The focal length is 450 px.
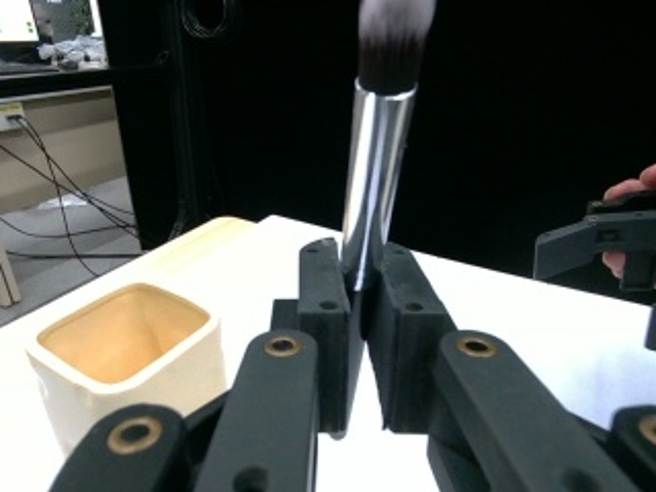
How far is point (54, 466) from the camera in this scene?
0.28 m

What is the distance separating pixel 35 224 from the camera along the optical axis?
2.08 metres

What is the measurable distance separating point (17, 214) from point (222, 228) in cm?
205.5

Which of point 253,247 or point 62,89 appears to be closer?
point 253,247

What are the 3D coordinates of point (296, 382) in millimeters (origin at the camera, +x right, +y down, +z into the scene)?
(-4, 19, 61)

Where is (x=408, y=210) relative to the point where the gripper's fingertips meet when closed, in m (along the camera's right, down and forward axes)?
(0.202, -0.100, 1.043)

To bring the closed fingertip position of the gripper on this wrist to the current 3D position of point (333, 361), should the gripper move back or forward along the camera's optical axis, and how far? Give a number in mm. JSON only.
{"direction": "back", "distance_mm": 34}

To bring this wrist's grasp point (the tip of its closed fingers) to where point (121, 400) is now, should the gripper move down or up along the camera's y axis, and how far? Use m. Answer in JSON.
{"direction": "down", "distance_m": 0.063}

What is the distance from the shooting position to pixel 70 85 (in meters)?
1.04

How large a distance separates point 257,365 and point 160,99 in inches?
55.87

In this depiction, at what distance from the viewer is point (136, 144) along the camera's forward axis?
1.38m

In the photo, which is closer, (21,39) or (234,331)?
(234,331)

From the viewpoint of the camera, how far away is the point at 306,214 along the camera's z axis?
1337mm

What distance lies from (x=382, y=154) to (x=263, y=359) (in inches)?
1.48

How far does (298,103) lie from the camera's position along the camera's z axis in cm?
121.1

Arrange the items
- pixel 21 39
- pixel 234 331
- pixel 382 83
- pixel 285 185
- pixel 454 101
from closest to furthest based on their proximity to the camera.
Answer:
pixel 382 83 → pixel 234 331 → pixel 454 101 → pixel 285 185 → pixel 21 39

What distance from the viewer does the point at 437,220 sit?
3.698 ft

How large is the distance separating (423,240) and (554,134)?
0.39 meters

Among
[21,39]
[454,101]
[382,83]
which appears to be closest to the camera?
[382,83]

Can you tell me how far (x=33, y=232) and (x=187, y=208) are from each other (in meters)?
1.05

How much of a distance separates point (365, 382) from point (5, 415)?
0.892 ft

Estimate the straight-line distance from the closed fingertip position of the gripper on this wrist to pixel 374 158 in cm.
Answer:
4.6

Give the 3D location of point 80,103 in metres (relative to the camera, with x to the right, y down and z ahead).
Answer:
(-0.867, -0.500, 1.529)

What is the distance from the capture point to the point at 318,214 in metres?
1.31

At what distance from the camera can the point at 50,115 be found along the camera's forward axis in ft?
4.78

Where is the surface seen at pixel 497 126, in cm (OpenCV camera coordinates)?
(36.8, -26.2, 98.0)

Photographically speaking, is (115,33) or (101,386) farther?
(115,33)
